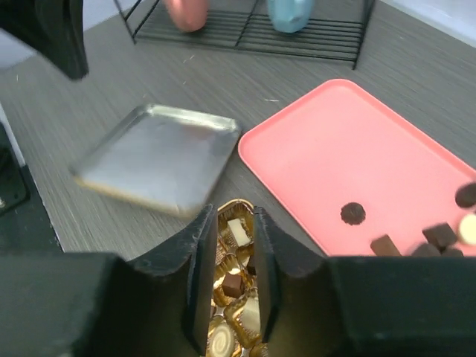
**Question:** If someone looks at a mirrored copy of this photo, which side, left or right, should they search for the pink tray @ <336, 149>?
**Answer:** Left.

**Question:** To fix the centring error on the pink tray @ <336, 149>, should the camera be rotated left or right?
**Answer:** Right.

